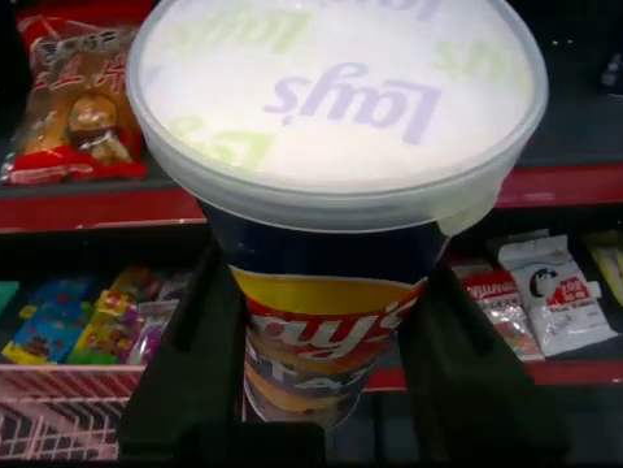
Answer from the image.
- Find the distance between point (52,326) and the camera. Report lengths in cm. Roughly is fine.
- Point (52,326) sits about 81cm away.
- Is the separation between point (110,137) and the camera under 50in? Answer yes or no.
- Yes
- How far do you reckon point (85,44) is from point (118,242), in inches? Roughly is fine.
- Looks like 21in.
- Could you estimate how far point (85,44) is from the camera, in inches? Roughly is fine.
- 20in.
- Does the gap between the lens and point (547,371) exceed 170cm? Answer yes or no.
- No
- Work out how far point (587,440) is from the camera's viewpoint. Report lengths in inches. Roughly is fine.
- Roughly 41in.
